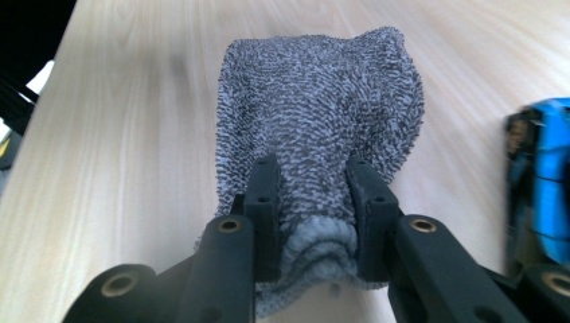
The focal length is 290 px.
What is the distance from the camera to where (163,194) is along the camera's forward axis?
6.70 inches

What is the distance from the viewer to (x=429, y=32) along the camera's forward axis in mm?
212

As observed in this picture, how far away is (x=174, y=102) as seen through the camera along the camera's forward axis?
0.215m

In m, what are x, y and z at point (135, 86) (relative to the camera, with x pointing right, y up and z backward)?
(-0.120, 0.060, -0.234)

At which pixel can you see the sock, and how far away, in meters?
(323, 101), 0.106 meters

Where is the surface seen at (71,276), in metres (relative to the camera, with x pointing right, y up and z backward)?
(-0.111, -0.060, -0.151)

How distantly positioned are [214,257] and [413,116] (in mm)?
87

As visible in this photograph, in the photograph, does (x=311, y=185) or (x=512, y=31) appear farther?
(x=512, y=31)

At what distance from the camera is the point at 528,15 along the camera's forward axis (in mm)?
204

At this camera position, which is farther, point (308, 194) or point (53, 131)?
point (53, 131)

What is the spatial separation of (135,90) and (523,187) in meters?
0.256

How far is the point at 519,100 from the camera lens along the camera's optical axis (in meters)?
0.166

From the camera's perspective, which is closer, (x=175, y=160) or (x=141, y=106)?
(x=175, y=160)

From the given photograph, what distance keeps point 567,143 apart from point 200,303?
0.152 meters

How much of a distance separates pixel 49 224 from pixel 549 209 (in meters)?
0.248

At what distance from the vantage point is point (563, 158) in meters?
0.116

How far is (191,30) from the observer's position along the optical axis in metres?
0.270

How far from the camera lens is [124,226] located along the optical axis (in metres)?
0.162
